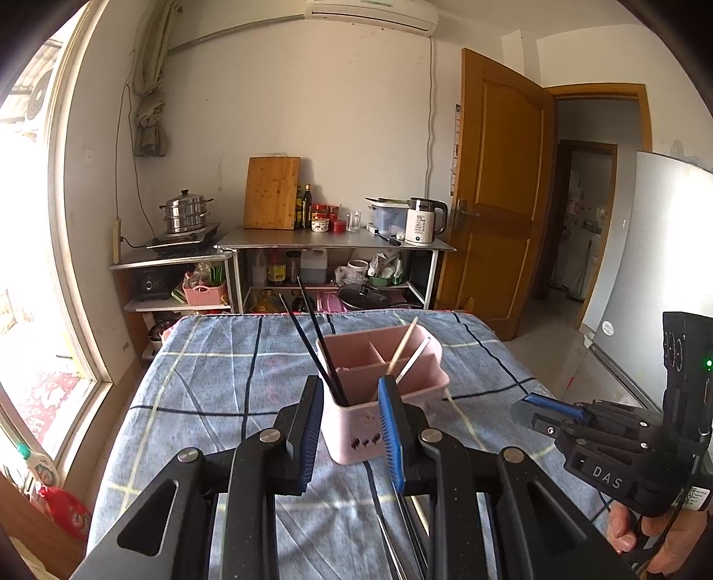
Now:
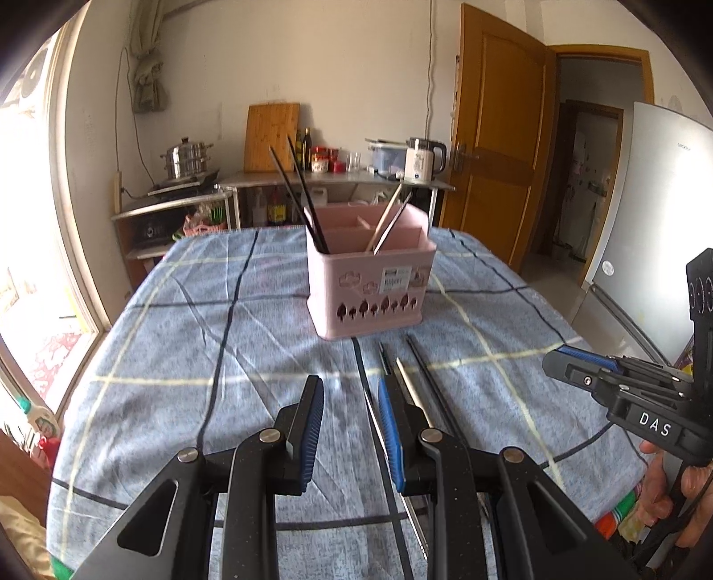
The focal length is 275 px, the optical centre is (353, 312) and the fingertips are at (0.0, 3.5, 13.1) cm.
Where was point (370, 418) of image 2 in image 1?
[384, 543]
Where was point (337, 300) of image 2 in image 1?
[352, 436]
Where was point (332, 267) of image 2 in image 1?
[348, 414]
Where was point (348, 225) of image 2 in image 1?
[361, 361]
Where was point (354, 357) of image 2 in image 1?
[368, 484]
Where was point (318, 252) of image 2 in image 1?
[334, 400]
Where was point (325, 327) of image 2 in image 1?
[339, 454]
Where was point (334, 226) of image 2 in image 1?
[347, 365]
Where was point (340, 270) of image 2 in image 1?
[356, 416]
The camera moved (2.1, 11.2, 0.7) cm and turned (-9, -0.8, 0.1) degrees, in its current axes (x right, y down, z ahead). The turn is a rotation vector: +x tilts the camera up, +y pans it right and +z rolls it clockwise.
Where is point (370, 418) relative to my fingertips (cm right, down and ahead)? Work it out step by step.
Match in image 1: (384, 543)
Lens distortion: too large to triangulate
Depth ≈ 24.9 cm
Right of the camera ≈ 1.6 cm
Down from the camera ≈ 10.2 cm
Offset = (right, down, depth) - fingertips = (1.6, 10.2, 24.9) - (0.0, 3.5, 13.1) = (1.6, 6.7, 11.8) cm
Between the fingers? no
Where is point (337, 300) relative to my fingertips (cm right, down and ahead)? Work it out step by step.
Match in image 1: (352, 436)
Lens distortion: too large to triangulate
Depth ≈ 31.3 cm
Right of the camera = (x - centre x) * depth / focal length = (337 - 353) * 31.3 / 275 = -1.8 cm
Down from the camera = (y - centre y) * depth / focal length = (300 - 312) * 31.3 / 275 = -1.4 cm
Offset = (right, down, depth) - fingertips = (-1.8, -1.4, 31.3) - (0.0, 3.5, 13.1) = (-1.8, -4.9, 18.2) cm
Between the fingers? no
